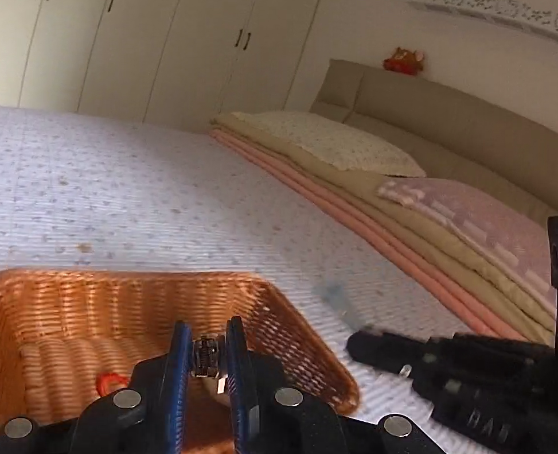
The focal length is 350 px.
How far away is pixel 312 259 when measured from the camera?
68.1cm

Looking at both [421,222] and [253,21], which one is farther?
[253,21]

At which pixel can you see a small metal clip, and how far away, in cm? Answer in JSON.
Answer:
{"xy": [207, 363], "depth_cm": 11.6}

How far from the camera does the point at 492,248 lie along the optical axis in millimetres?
701

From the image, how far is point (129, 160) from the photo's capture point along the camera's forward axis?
0.814 meters

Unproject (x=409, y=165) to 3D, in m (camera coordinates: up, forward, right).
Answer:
(0.223, 1.221, 0.483)

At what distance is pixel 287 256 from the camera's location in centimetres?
63.9

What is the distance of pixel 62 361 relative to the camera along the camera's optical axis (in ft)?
0.755

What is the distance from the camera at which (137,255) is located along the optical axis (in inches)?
17.40

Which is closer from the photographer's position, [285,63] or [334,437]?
[334,437]

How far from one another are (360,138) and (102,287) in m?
1.082

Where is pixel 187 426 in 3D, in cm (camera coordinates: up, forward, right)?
(-15.0, 22.9, -6.3)

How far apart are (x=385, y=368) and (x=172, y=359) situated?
0.121 meters

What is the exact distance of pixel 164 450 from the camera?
0.209 feet

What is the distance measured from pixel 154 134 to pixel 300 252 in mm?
809

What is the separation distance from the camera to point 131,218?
532 mm

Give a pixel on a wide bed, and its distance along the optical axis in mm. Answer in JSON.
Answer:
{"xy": [96, 208], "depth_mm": 512}

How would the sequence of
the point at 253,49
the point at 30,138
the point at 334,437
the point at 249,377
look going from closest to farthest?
the point at 334,437 → the point at 249,377 → the point at 30,138 → the point at 253,49

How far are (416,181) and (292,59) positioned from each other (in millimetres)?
1788

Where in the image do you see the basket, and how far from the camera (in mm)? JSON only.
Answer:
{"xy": [4, 352], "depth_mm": 179}
